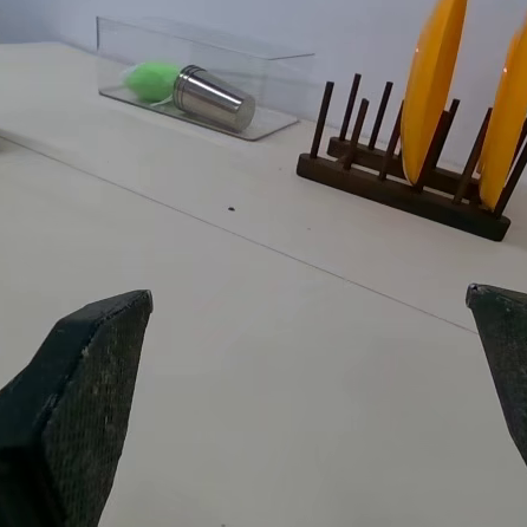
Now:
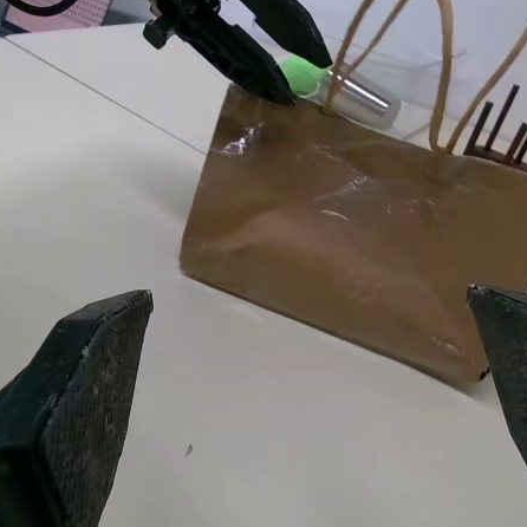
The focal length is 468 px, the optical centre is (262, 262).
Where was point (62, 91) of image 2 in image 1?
out of view
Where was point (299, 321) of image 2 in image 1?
hidden
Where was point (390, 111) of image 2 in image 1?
[244, 109]
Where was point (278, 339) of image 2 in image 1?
hidden
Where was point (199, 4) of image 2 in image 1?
out of view
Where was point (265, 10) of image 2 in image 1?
out of view
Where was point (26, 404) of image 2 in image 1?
on the gripper
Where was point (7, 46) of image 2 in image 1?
out of view
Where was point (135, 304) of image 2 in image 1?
on the gripper
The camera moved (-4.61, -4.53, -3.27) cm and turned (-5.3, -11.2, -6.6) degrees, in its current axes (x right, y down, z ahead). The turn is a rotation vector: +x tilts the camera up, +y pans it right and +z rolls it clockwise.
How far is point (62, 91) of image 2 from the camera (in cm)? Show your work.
Match in image 1: out of view, so can't triangulate
Depth ~ 50.4 cm
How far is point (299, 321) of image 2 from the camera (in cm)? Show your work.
Match in image 1: hidden, so can't triangulate
Depth ~ 29.8 cm
